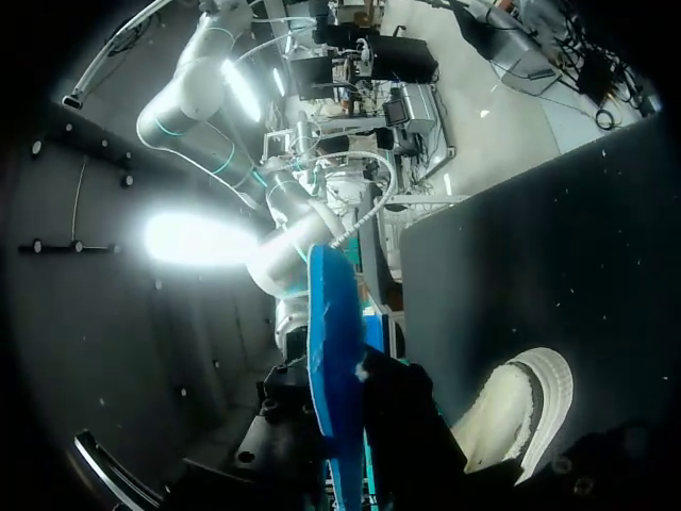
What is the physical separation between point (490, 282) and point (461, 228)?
104 millimetres

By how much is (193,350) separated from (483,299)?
3.09m

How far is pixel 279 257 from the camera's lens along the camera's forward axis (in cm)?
41.0

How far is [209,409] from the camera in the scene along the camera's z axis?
2170 millimetres

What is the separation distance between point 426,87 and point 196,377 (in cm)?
397.0

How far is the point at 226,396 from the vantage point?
8.517 ft

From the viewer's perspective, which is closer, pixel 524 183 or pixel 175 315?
pixel 524 183

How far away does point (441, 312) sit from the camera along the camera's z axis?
16.92 inches

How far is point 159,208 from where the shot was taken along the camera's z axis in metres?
1.85

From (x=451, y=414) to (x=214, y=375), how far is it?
10.799 ft

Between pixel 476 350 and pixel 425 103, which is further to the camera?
pixel 425 103

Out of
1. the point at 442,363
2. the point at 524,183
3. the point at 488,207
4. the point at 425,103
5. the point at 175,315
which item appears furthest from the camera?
the point at 175,315

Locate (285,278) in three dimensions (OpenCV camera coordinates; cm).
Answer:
(-10.4, 4.6, 41.1)

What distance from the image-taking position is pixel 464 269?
0.31 metres

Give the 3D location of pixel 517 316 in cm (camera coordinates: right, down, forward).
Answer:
(18.5, 6.6, 17.7)

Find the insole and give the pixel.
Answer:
[325,352]

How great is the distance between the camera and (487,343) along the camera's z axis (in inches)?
9.33

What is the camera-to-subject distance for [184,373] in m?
1.98
